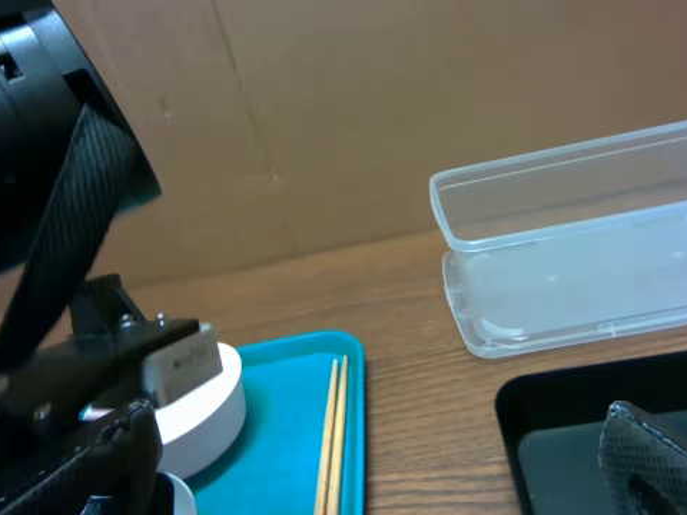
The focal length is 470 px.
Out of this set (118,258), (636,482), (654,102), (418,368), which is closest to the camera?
(636,482)

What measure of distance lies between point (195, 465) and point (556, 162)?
0.427 metres

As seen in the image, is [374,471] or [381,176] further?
[381,176]

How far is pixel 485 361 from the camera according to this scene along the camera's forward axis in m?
0.374

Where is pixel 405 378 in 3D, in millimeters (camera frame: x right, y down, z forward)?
(52, 100, 382)

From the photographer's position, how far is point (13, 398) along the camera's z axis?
0.479ft

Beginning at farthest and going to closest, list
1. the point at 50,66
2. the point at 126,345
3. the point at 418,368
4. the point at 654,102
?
the point at 654,102 > the point at 418,368 > the point at 126,345 > the point at 50,66

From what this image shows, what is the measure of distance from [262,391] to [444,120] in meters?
0.379

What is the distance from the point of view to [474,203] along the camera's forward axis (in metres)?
0.485

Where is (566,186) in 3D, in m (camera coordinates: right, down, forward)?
(0.238, -0.076, 0.478)

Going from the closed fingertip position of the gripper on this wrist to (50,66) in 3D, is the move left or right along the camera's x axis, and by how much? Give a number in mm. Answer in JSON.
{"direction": "left", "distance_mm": 73}

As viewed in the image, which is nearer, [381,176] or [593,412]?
[593,412]

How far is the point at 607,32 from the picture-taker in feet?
1.660

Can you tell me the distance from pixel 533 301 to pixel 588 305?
47 mm

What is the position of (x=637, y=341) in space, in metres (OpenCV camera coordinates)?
(0.229, 0.065, 0.344)

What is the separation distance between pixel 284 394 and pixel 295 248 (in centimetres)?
29.3

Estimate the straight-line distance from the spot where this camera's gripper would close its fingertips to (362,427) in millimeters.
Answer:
240

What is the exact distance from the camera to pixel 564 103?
54.6cm

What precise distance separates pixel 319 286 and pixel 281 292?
49mm

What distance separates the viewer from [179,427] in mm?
320

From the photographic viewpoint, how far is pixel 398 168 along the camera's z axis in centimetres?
59.8

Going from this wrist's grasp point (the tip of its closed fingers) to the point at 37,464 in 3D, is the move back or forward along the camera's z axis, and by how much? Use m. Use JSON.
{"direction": "back", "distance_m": 0.025}

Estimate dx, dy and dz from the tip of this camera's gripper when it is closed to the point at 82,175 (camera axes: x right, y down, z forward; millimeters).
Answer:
(-69, -54, 21)

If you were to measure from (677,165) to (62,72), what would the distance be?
0.550m

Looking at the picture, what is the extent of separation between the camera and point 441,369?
37.9cm

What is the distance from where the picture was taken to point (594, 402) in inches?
11.20

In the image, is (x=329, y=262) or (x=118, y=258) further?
(x=118, y=258)
